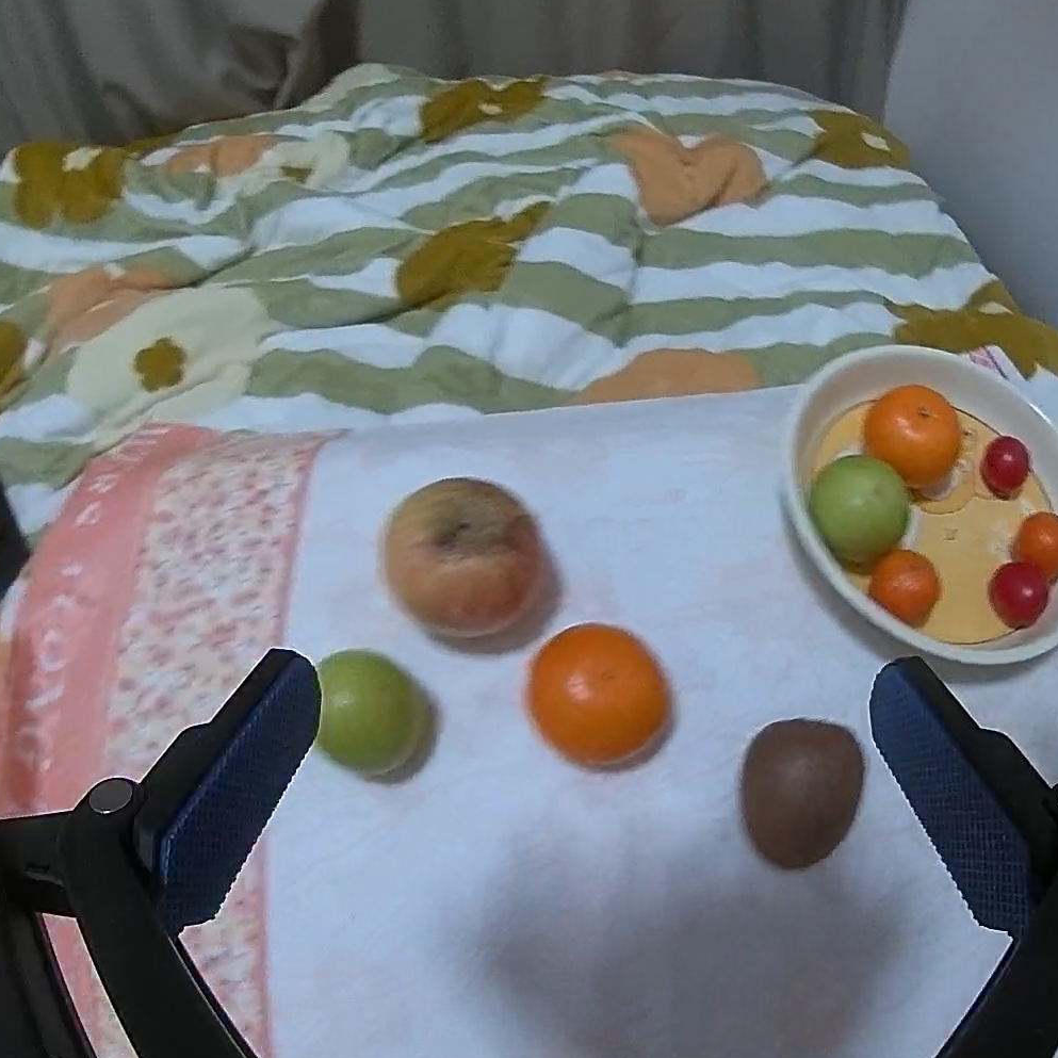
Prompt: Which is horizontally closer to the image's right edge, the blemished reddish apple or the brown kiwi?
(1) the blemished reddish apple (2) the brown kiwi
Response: (2) the brown kiwi

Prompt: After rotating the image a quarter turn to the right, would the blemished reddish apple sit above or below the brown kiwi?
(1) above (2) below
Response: (1) above

